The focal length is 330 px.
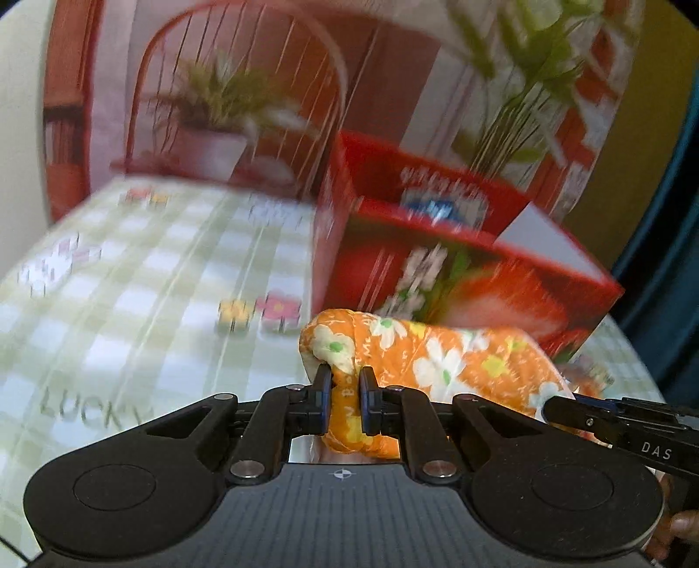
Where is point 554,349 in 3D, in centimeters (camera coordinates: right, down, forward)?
(22.0, 5.7, 29.0)

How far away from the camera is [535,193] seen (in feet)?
1.785

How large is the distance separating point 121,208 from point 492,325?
441mm

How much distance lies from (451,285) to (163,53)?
574mm

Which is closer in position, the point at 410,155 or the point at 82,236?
the point at 82,236

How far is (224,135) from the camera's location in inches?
18.53

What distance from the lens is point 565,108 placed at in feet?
1.397

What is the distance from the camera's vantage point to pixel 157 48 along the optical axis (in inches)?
14.45

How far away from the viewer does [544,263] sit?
8.69 inches

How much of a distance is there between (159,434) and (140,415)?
14.3cm

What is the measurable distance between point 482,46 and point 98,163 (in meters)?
0.754

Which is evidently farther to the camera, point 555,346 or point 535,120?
point 535,120

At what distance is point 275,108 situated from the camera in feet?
1.478

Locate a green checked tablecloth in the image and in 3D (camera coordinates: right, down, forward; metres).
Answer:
[144, 271], at (-0.192, -0.023, 0.272)

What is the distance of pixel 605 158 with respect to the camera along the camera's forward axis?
0.473 metres

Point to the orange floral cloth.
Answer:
(437,358)

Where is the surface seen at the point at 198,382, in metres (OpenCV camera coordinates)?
(-0.102, 0.061, 0.208)

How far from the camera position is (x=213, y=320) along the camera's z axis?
25.5 centimetres

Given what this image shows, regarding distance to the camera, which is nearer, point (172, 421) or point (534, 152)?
point (172, 421)
